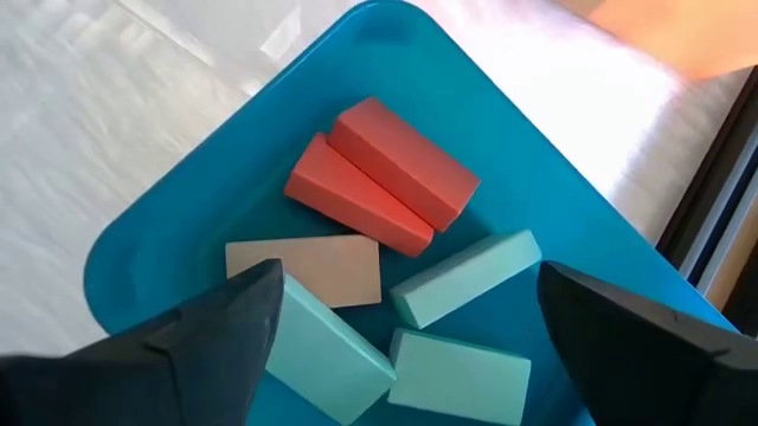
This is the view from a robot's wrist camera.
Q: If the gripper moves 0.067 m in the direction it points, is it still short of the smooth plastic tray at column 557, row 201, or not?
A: No.
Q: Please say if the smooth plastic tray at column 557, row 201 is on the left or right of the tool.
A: Right.
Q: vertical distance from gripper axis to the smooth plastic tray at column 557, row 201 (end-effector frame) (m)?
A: Up 0.010 m.
